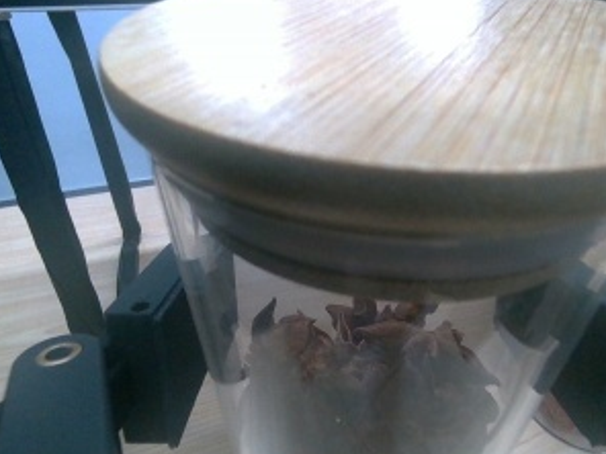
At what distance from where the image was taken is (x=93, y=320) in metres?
0.182

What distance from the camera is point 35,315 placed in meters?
0.282

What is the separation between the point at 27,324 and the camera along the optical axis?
27.6 centimetres

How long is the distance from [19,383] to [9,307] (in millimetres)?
273

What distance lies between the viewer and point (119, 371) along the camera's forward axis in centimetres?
7.0

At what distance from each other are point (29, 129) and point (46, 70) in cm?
161.2

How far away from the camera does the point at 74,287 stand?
0.565ft

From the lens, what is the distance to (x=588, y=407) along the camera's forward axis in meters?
0.072

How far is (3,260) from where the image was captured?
334 mm

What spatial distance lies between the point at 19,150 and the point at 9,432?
11.8 cm

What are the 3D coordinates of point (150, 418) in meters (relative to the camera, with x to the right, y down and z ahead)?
(-0.025, 0.032, 0.074)

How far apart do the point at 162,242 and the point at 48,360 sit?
0.294 metres

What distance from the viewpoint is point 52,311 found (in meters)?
0.284

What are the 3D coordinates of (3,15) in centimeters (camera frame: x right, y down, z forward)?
(-8.4, -5.9, 13.0)
